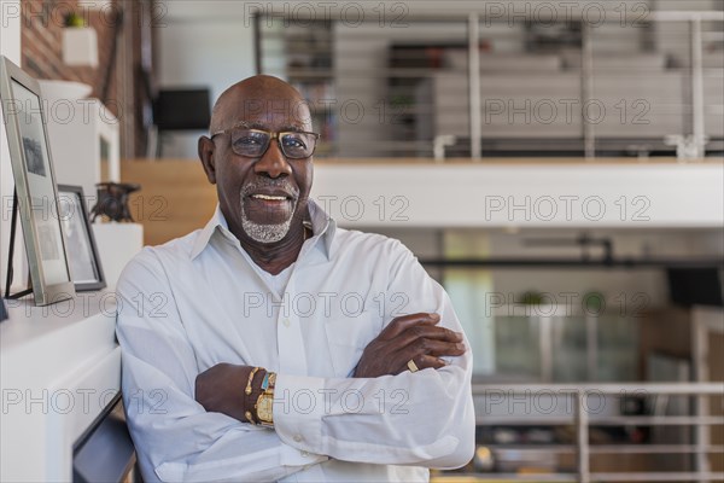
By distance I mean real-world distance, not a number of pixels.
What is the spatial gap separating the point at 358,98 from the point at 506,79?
7.99ft

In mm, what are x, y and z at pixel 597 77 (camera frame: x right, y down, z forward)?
(1459, -1011, 5645)

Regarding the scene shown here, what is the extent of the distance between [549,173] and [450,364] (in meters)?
3.07

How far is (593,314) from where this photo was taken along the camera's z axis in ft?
27.8

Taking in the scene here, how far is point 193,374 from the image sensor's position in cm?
155

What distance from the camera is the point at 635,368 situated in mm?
8750

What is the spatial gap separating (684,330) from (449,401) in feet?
24.4

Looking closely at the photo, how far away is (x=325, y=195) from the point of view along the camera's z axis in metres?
4.37

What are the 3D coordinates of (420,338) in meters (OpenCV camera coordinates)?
(0.10, 0.17, 1.56)

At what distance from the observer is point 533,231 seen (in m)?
8.28

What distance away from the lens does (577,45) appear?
7.78 m

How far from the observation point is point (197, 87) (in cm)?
761

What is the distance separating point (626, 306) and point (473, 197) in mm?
4780

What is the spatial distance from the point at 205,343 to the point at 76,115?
5.69 feet

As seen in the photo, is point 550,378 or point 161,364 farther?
point 550,378

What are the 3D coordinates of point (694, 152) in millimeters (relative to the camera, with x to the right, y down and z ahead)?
(1869, -498, 5129)

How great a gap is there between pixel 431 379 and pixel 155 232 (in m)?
2.90

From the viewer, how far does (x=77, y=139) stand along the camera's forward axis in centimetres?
305

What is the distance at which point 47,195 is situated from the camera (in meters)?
1.61

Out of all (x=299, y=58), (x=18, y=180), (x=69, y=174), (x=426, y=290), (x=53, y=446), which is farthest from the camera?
(x=299, y=58)

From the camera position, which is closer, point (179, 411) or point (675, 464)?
point (179, 411)

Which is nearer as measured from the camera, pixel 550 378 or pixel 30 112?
pixel 30 112

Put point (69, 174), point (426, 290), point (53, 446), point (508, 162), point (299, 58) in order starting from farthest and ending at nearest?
point (299, 58), point (508, 162), point (69, 174), point (426, 290), point (53, 446)
